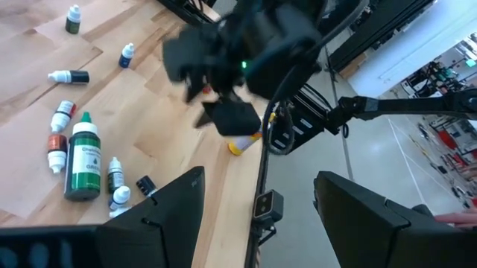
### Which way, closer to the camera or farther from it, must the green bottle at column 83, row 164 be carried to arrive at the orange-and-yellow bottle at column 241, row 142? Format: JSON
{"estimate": "farther"}

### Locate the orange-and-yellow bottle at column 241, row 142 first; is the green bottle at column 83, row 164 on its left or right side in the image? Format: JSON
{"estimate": "left"}

